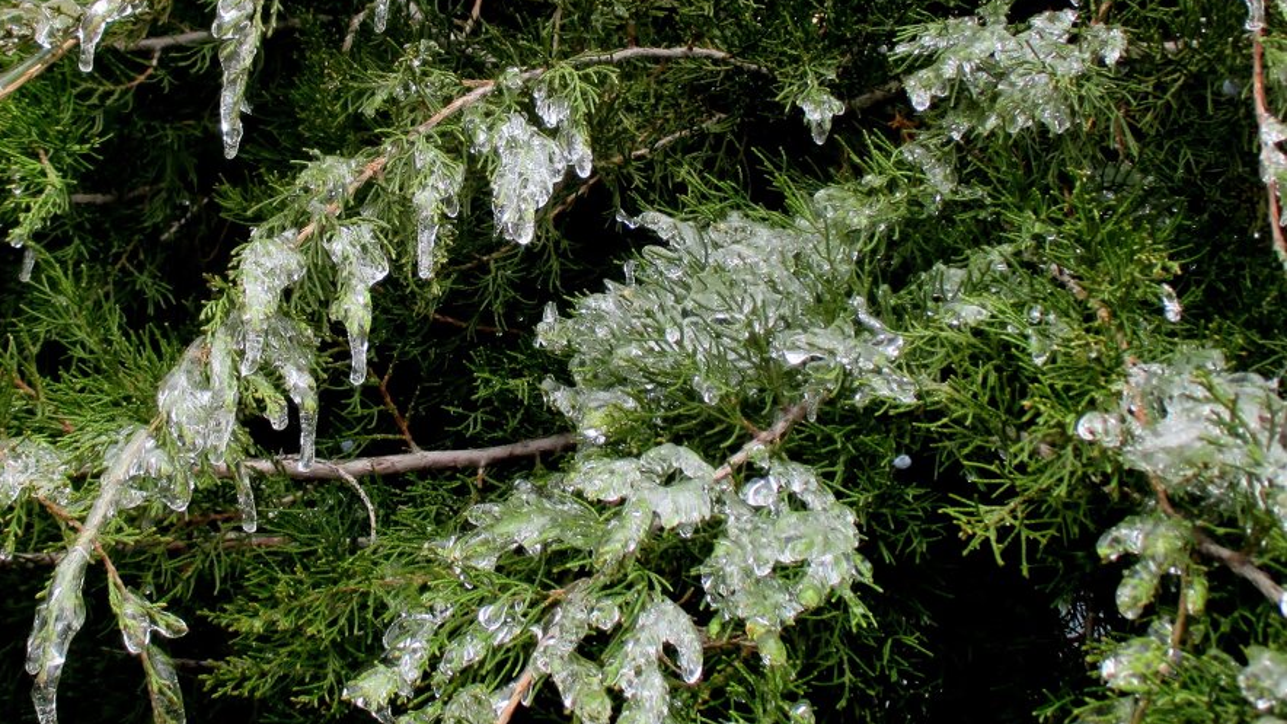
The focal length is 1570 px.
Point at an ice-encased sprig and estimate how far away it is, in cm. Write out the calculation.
Pixel: (645, 628)
Opposite edges: (374, 711), (850, 512)
Size in pixels = sqrt((850 - 374)**2 + (711 - 512)**2) = 516 px
Actual size ~ 15.7 cm
Depth = focal length * actual size / size in pixels = 1570 * 15.7 / 516 = 47.8 cm
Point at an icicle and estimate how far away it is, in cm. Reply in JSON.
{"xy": [56, 643], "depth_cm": 49.5}
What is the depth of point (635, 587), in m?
0.487
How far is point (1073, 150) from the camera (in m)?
0.546
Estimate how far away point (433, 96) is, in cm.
59.7
